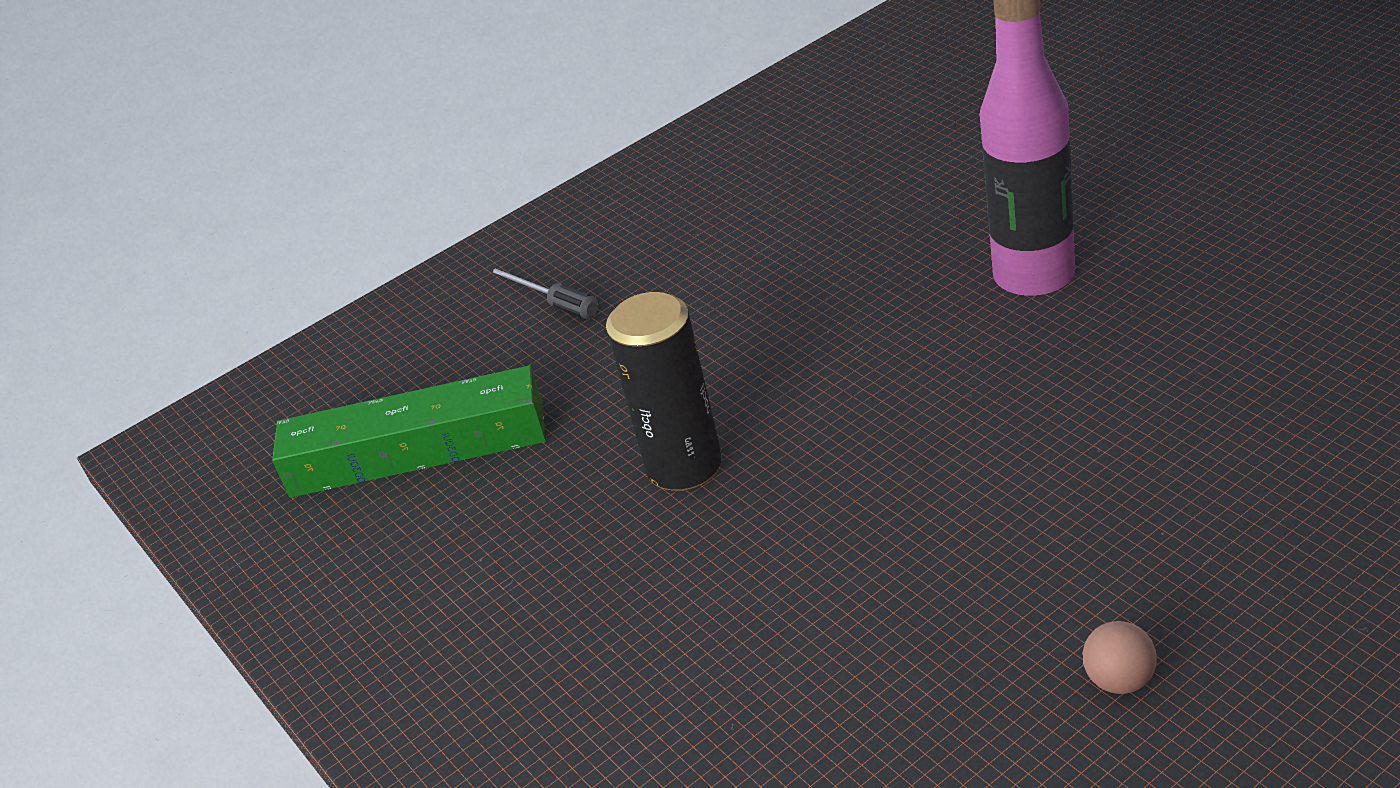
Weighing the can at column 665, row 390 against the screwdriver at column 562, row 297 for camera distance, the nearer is the can.
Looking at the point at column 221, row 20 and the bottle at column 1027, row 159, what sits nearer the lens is the bottle at column 1027, row 159.
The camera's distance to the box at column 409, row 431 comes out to 115.6 cm.
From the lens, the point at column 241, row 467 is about 121.8 cm away.
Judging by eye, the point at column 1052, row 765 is 89.5 cm from the camera.
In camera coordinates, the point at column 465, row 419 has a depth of 115.5 cm.
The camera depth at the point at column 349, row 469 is 117.1 cm.
